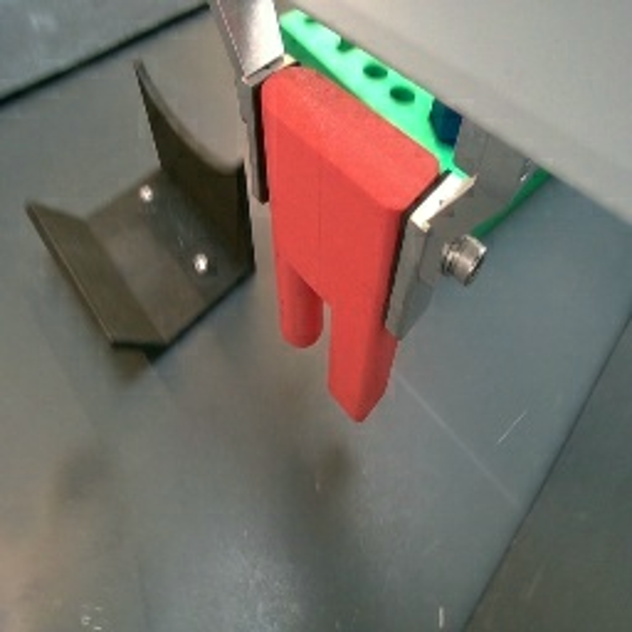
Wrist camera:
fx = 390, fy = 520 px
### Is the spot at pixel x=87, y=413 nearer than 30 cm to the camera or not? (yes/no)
Yes

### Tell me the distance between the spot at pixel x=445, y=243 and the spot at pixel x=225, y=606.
17.3 cm

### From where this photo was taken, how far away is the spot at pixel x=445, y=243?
10.2 cm

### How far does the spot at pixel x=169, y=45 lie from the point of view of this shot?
43.0 cm

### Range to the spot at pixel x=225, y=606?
19.4 cm

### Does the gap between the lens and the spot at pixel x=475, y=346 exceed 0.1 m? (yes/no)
Yes

